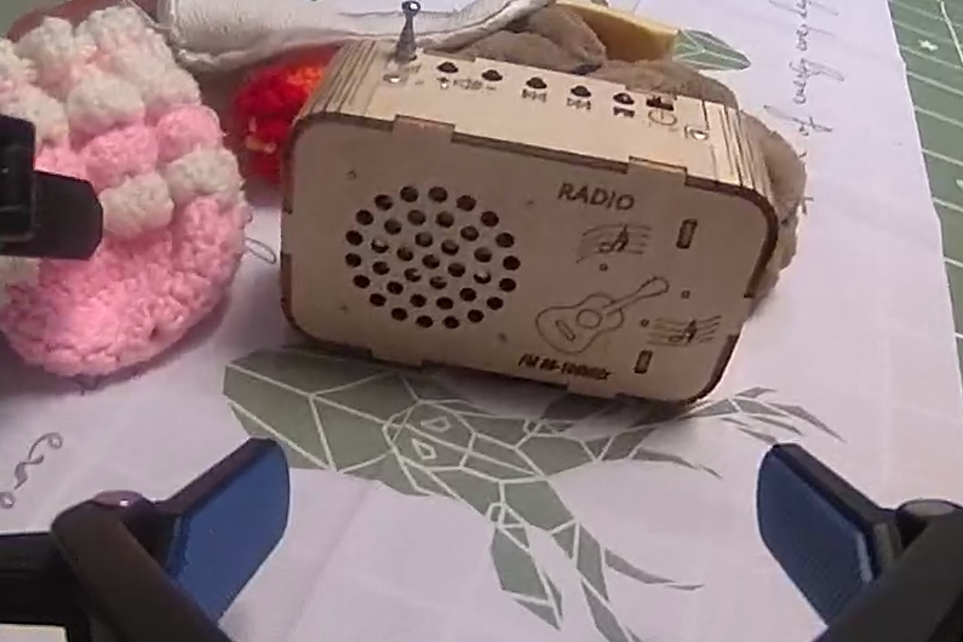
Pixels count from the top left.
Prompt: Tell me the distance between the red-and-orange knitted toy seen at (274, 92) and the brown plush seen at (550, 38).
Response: The distance is about 9.5 centimeters.

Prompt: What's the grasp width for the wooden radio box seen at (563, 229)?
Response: Close to 7.7 centimeters.

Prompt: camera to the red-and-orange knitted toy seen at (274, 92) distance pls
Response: Close to 27.2 centimeters.

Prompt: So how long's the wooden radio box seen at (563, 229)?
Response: Estimated 11.3 centimeters.

